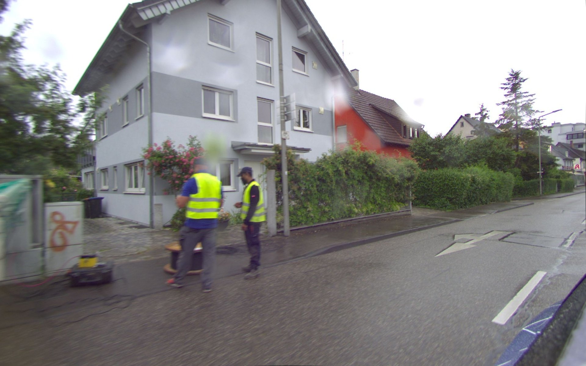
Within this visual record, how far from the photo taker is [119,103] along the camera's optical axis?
13.9 m

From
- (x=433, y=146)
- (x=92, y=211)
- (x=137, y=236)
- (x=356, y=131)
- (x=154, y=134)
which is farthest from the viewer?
(x=356, y=131)

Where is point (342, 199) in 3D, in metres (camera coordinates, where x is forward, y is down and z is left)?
(9.92, 0.61, -1.74)

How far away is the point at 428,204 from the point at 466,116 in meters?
33.4

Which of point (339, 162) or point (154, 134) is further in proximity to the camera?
point (154, 134)

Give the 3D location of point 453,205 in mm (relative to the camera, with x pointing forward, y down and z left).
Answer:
(15829, 1314, -8582)

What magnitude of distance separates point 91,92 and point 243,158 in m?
8.56

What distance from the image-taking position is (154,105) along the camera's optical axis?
10.7m

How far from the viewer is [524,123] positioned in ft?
115

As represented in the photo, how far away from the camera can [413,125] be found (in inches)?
955

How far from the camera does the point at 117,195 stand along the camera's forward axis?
47.6ft

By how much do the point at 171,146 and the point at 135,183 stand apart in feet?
14.6

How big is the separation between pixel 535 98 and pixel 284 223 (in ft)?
133

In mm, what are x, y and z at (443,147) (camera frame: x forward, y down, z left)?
(17327, -1750, -8855)

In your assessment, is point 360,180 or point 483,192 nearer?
point 360,180

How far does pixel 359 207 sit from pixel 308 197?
259cm

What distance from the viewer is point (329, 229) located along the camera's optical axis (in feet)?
29.3

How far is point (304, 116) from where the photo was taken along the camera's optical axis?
16.3 metres

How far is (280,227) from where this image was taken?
325 inches

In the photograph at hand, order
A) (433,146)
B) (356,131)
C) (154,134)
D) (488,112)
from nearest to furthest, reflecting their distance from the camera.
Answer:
(154,134) → (433,146) → (356,131) → (488,112)

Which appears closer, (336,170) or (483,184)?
(336,170)

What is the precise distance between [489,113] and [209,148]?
3599 centimetres

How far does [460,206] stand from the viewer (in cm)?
1595
